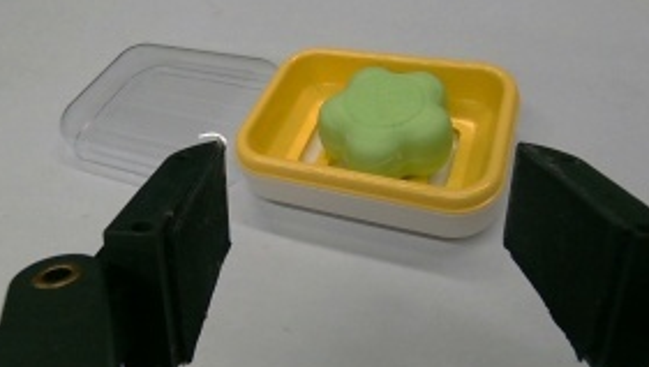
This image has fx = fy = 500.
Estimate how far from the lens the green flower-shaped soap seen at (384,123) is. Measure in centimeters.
22.6 cm
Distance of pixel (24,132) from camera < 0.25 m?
No
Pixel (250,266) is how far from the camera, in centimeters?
24.5 cm
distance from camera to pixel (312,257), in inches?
9.5 in
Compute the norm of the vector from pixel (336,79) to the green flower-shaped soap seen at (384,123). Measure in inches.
2.9 in
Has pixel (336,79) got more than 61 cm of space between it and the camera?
No
